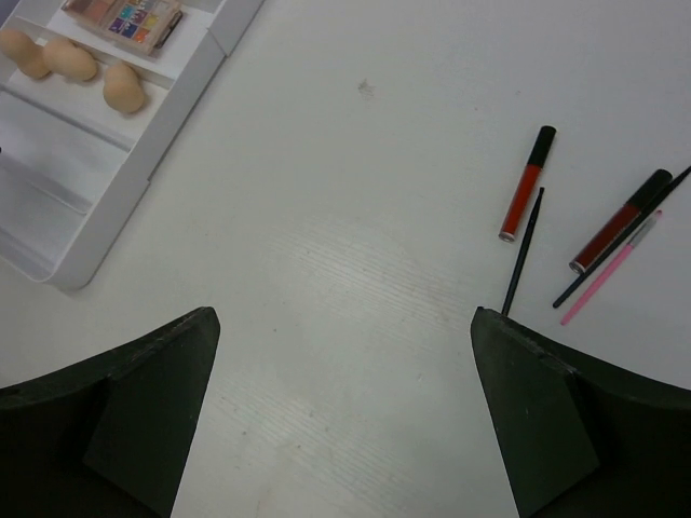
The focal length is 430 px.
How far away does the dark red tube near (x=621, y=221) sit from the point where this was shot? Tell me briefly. 32.3 centimeters or so.
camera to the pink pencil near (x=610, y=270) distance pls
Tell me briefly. Around 32.2 centimeters.
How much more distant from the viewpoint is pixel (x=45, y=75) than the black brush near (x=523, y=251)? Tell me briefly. 15.7 centimeters farther.
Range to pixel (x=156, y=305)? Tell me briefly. Roughly 40.0 centimeters from the viewpoint.
